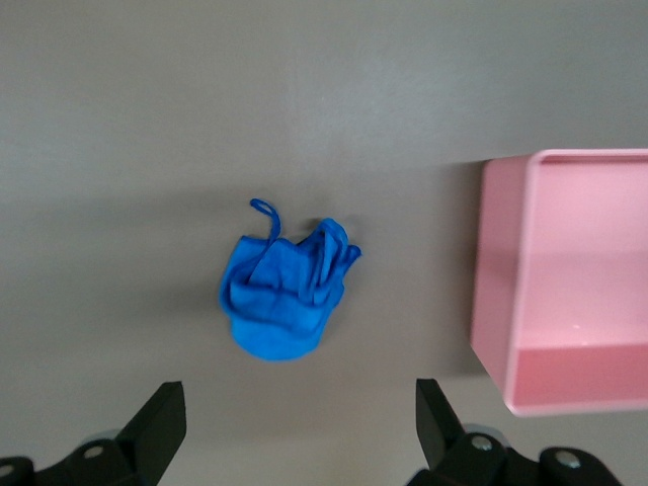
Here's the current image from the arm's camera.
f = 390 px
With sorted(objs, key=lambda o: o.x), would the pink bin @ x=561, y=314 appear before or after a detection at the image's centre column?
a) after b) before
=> a) after
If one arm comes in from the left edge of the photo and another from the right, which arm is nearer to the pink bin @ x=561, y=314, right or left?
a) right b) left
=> a) right
